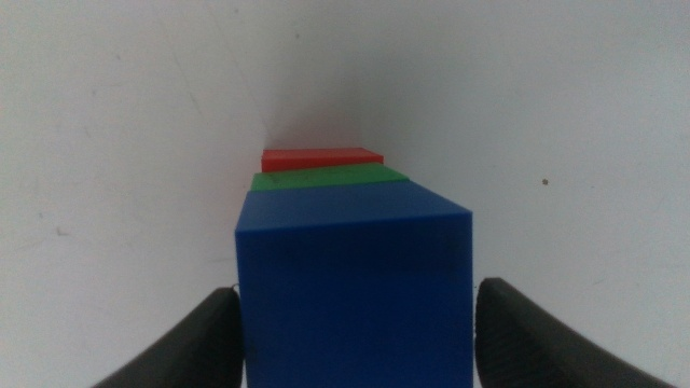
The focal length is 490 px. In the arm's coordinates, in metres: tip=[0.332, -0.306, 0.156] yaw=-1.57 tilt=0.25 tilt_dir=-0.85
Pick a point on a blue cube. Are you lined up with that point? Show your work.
Blue cube: pixel (356, 251)
Where the gripper would land: (360, 321)
Error right in the image ~ -0.001 m
Error up in the image ~ 0.018 m
Image right, in the arm's axes = (cos(yaw), sin(yaw)) = (cos(-1.57), sin(-1.57)) = (0.001, -1.000)
Image up, in the arm's axes = (-sin(yaw), cos(yaw)) = (1.000, 0.001)
Move = error right * image right + error up * image up = -0.001 * (0.001, -1.000) + 0.018 * (1.000, 0.001) = (0.018, 0.001) m
Target = tip + move = (0.332, -0.306) + (0.018, 0.001) = (0.350, -0.305) m
Distance to move = sqrt(0.018**2 + 0.001**2) = 0.018 m
Lined up (within 0.02 m)? 0.018 < 0.02, so yes
